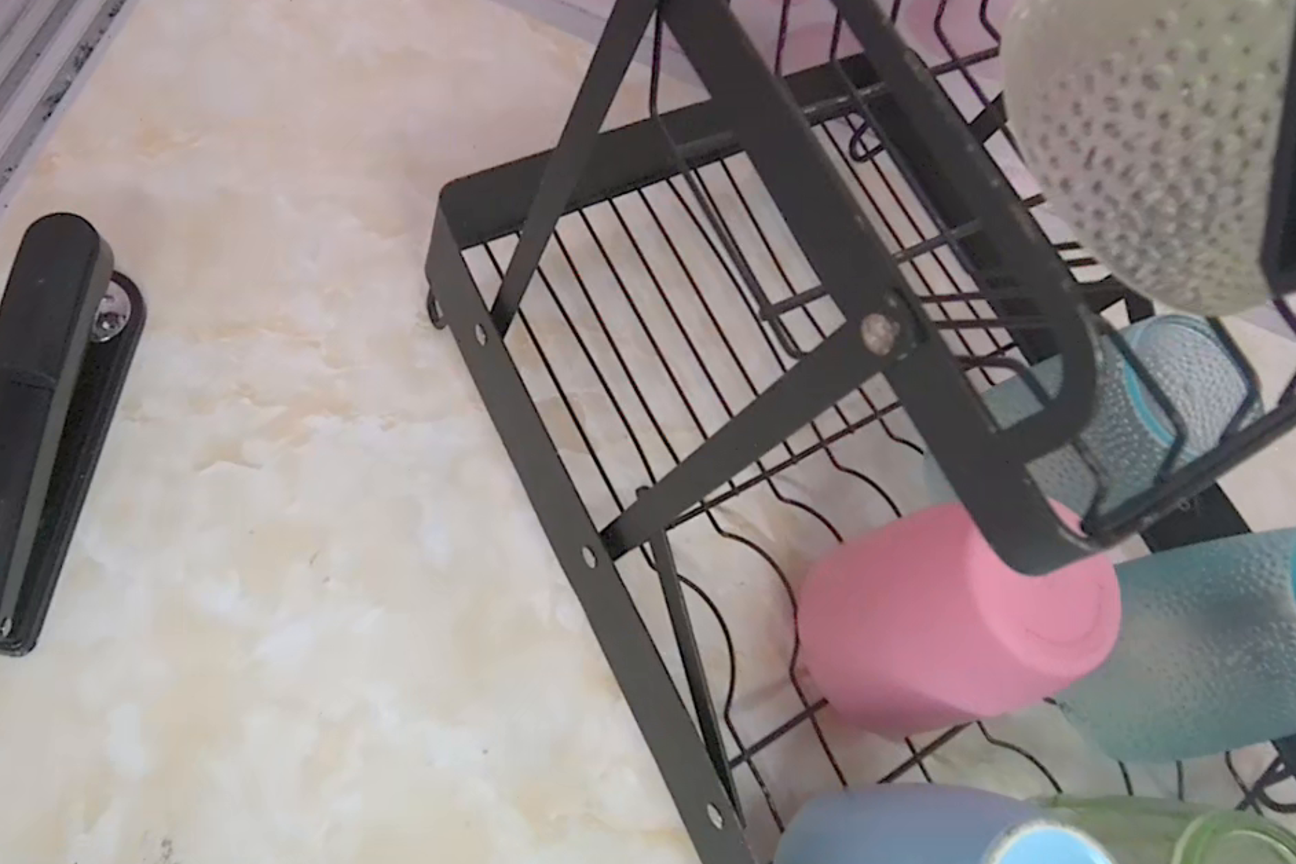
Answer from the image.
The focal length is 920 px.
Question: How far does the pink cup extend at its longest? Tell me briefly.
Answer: Somewhere around 118 millimetres.

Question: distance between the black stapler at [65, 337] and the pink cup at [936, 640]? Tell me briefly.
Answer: Roughly 326 millimetres in a straight line.

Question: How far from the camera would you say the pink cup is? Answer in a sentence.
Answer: The pink cup sits about 319 millimetres away.

